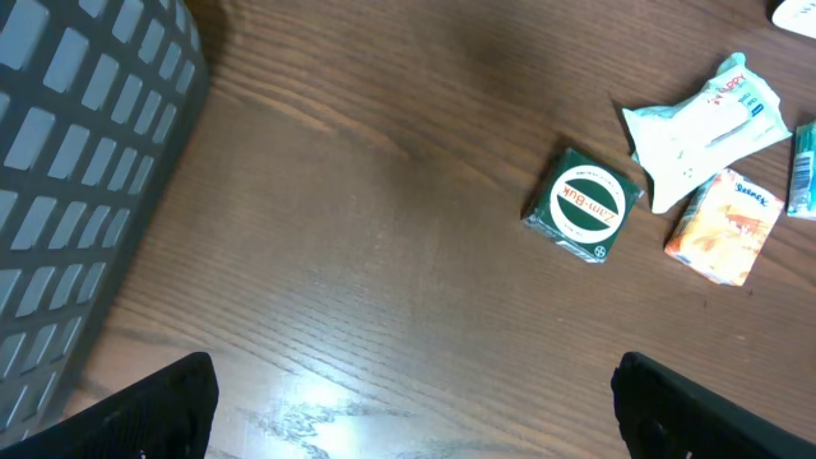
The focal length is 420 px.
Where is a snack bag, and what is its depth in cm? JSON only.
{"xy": [692, 135], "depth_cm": 30.1}
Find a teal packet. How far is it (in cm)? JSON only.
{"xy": [579, 211], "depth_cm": 29.6}
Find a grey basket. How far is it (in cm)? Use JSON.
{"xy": [103, 69], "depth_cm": 19.2}
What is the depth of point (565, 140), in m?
0.326
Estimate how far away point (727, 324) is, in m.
0.321
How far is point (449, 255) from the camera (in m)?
0.315
